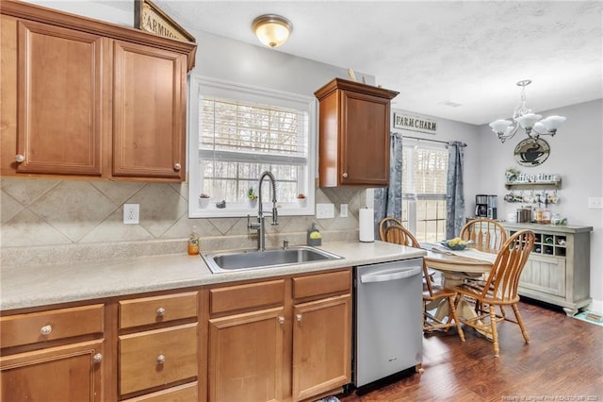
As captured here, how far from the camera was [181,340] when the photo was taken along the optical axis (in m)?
1.39

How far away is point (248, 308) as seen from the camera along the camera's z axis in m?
1.54

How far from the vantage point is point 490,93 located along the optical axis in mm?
3250

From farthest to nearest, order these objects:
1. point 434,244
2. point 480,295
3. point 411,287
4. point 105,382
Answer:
1. point 434,244
2. point 480,295
3. point 411,287
4. point 105,382

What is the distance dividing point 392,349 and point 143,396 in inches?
58.4

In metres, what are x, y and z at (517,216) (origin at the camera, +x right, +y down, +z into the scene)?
(2.92, 0.21, 3.90)

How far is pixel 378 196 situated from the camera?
360 centimetres

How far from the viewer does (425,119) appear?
4.09 m

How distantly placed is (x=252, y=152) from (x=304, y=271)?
3.57ft

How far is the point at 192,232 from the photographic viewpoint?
6.61 feet

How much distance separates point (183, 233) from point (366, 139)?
1.57 metres

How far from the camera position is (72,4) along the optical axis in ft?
5.68

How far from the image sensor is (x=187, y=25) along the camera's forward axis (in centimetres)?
200

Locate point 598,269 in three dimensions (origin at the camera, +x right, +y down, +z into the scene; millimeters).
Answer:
(3486, 801, 3387)

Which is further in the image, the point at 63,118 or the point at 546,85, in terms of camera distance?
the point at 546,85

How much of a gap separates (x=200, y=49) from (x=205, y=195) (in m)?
1.04

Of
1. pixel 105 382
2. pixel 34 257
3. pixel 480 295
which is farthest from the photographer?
pixel 480 295

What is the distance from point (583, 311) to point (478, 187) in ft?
6.62

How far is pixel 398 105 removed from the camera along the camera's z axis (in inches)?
147

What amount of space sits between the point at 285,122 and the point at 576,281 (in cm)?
366

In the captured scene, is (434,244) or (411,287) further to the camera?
(434,244)

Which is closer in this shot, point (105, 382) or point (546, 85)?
point (105, 382)

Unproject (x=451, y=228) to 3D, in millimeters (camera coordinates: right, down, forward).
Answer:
(2217, 410, 4262)
